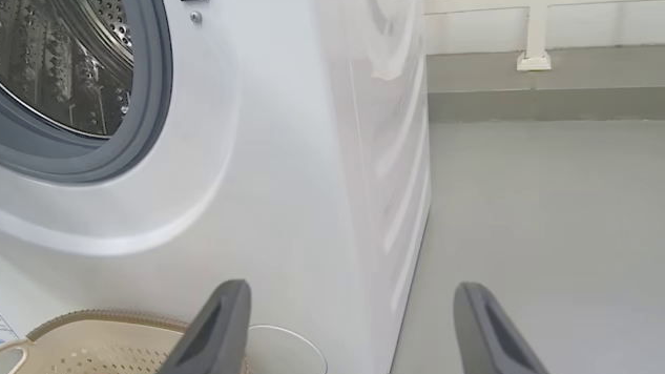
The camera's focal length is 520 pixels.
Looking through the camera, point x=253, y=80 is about 0.391 metres away.
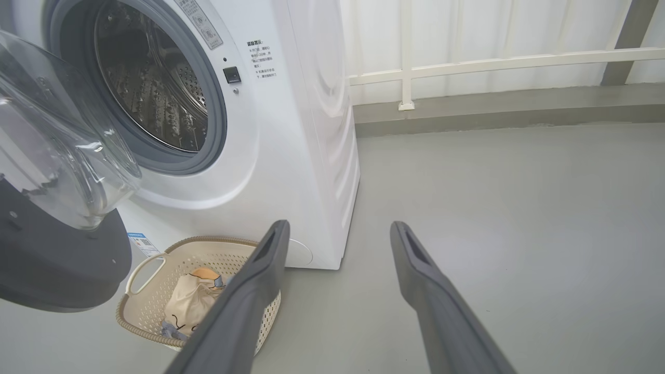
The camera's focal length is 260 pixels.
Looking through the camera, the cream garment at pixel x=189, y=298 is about 0.506 metres away.
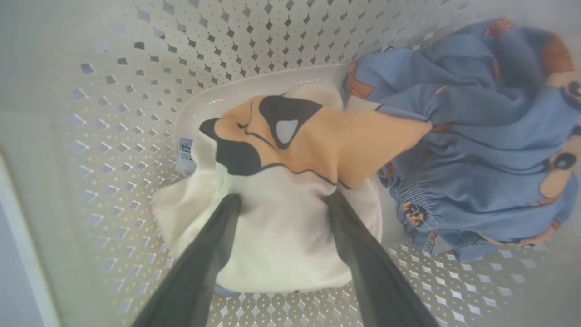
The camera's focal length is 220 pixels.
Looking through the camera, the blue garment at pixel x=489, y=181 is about 0.111 metres away.
